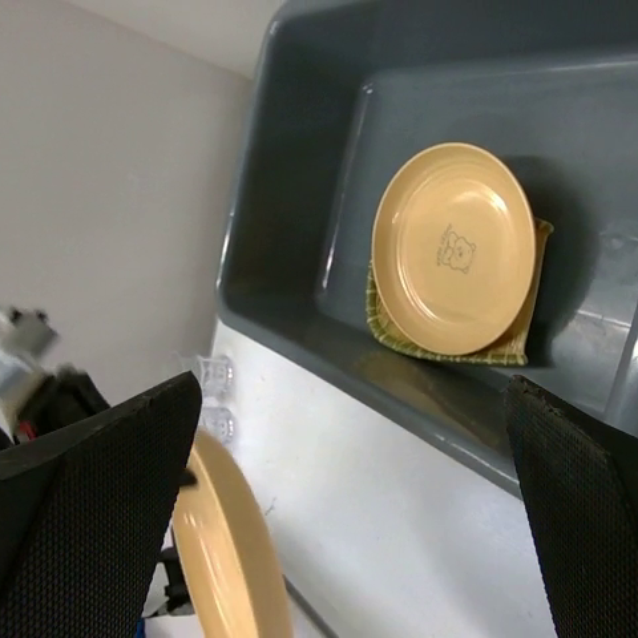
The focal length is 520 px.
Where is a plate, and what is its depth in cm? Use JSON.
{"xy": [453, 233], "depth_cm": 50.2}
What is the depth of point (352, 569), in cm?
64.2
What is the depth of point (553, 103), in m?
0.486
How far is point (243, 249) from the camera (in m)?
0.641
